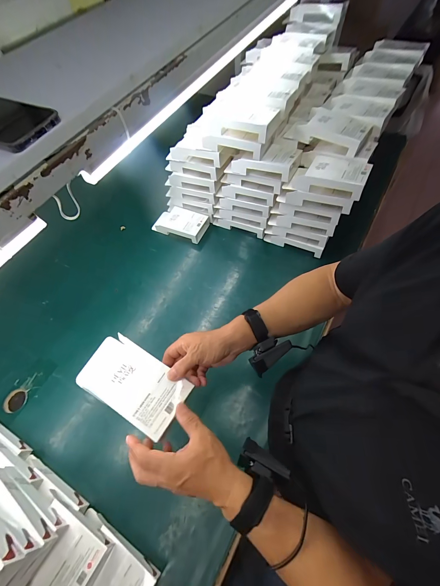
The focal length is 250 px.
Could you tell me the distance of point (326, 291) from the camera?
42.8cm

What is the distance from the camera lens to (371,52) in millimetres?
841

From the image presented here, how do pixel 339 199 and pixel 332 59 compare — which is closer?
pixel 339 199

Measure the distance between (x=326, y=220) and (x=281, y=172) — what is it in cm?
17.5

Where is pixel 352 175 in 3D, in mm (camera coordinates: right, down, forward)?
(317, -281, 607)

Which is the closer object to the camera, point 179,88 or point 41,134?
point 41,134

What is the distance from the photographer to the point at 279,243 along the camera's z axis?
2.697 ft

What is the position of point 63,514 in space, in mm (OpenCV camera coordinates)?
(-288, 408, 469)

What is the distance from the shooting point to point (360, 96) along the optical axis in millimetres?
698

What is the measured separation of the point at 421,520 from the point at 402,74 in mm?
1037

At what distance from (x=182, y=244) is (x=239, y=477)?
27.59 inches

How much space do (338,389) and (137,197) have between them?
33.15 inches

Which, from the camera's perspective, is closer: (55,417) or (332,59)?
(55,417)

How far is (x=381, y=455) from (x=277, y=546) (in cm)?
18.5

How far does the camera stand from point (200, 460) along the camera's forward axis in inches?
13.14

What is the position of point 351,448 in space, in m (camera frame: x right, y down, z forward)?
(0.127, 0.150, 0.247)

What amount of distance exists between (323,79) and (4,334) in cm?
128.3

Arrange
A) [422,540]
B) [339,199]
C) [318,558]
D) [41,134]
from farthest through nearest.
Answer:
[339,199]
[41,134]
[318,558]
[422,540]

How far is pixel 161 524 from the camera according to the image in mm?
522

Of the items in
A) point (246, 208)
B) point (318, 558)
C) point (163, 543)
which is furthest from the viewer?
point (246, 208)

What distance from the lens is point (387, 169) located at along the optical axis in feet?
3.60

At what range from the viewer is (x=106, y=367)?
1.406 ft

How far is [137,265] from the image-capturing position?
0.83 m
